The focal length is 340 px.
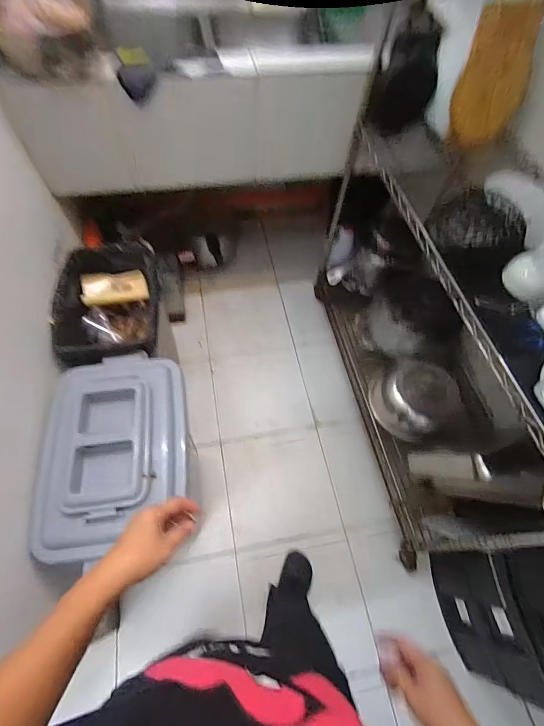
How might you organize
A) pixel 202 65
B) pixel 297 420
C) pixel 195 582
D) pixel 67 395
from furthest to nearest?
pixel 297 420 > pixel 195 582 > pixel 202 65 > pixel 67 395

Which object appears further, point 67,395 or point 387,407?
point 387,407

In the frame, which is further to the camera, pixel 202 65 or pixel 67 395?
pixel 202 65

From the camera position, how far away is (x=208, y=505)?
1.199 m

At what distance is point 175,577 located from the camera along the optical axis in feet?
3.576

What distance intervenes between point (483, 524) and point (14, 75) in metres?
1.675

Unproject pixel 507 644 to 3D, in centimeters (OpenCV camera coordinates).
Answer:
(60.4, 72.6, 84.7)

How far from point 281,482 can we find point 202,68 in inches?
51.84

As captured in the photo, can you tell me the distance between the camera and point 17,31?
0.770m

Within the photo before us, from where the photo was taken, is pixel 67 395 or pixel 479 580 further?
pixel 479 580

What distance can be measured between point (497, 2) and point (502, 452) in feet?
3.909

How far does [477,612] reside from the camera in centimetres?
95.0

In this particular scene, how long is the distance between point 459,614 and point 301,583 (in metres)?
0.502

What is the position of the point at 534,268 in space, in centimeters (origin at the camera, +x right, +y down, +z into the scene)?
(53.0, -18.7, 70.5)

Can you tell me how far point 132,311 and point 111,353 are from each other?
10.58 inches

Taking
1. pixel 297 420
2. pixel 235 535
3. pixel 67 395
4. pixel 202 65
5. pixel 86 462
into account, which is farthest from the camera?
pixel 297 420

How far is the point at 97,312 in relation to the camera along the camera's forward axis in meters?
1.070

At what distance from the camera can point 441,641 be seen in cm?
111.0

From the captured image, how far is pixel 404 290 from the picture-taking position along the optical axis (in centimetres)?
130.5

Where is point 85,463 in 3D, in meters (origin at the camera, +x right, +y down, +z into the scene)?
(-0.407, 0.220, 0.712)

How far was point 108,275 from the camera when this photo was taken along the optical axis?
1115 mm

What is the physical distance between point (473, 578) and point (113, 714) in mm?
1087

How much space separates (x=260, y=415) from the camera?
1425 millimetres
